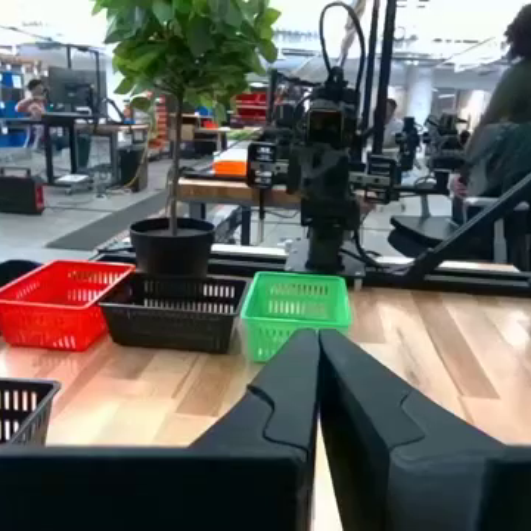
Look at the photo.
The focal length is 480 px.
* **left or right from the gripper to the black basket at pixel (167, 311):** left
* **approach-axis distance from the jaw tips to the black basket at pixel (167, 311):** 382 millimetres
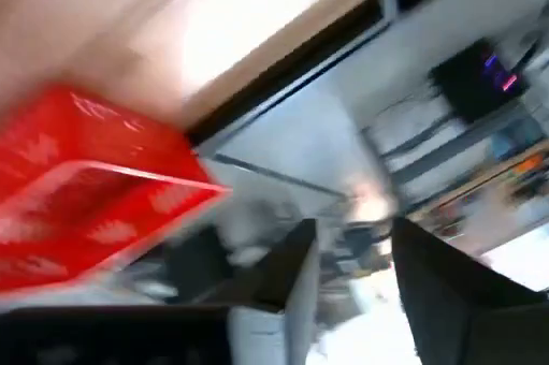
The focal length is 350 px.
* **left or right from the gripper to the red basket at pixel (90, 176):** left
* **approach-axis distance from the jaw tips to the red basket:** 123 millimetres
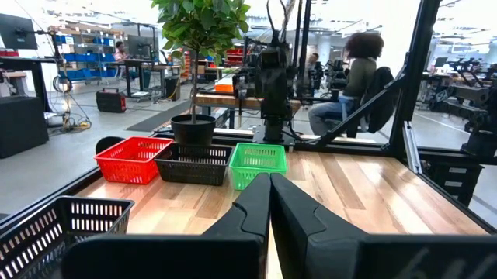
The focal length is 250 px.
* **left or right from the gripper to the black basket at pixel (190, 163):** left
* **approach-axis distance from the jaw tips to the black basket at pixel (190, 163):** 382 millimetres
